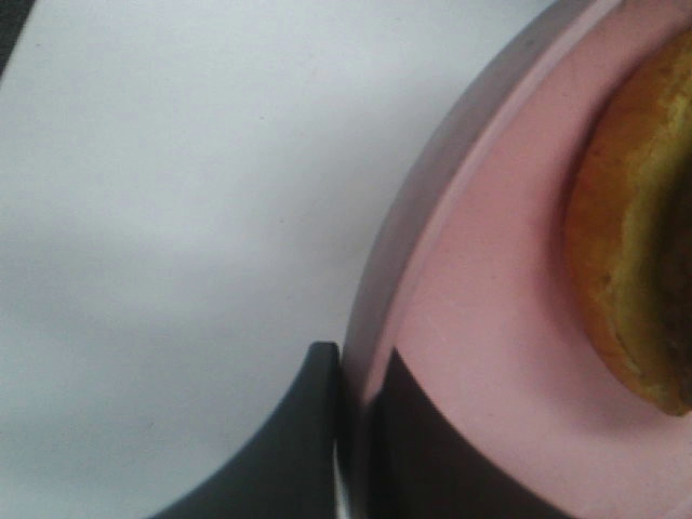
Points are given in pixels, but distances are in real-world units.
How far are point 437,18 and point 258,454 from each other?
20.0 centimetres

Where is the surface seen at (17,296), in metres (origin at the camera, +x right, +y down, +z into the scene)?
(-0.111, 0.019, 0.184)

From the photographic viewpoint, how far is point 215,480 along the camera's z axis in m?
0.07

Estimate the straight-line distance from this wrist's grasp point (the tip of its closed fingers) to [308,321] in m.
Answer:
0.12

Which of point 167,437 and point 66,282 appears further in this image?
point 167,437

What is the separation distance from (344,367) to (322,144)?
0.431 feet

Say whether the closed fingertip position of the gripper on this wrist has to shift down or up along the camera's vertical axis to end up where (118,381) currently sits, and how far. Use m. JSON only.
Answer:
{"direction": "down", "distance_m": 0.022}

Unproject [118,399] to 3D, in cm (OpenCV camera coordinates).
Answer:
(-8.6, 6.1, 20.7)

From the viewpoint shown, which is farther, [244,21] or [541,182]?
[244,21]

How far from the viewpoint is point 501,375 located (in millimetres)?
125

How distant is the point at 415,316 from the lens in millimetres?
109

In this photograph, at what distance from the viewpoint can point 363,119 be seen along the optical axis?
0.727 ft

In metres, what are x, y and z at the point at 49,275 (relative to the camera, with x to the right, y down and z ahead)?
(-0.102, 0.012, 0.187)

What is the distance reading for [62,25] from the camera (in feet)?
0.56

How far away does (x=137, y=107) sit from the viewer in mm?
185

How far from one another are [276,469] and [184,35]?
0.16m

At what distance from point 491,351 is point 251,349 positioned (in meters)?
0.13

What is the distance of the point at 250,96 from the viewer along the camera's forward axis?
7.84 inches

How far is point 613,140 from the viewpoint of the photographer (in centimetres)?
11.3

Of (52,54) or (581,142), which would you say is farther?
(52,54)

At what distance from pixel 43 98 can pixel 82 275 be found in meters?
0.06

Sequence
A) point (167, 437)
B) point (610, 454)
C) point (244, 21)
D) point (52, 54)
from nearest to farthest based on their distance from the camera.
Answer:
1. point (610, 454)
2. point (52, 54)
3. point (244, 21)
4. point (167, 437)

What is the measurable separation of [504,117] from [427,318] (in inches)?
1.84

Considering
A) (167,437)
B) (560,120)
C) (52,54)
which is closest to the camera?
(560,120)

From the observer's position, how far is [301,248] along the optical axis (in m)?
0.22

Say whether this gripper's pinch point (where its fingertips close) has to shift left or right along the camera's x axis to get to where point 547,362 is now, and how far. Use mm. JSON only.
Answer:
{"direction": "right", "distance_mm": 48}

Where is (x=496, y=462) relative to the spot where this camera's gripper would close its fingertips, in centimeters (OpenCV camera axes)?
(3.6, 2.2, 1.0)
